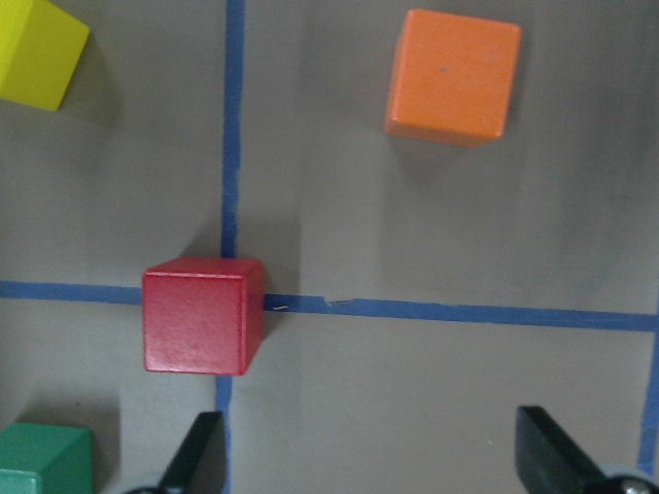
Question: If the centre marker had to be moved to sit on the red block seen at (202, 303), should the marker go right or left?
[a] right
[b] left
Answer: [b] left

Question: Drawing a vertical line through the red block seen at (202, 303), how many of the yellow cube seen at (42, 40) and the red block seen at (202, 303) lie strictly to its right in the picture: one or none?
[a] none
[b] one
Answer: [a] none

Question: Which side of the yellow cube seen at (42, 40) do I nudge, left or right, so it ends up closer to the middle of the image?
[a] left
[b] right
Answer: [a] left

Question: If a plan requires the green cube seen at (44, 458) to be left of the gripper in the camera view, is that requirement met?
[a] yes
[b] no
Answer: [a] yes

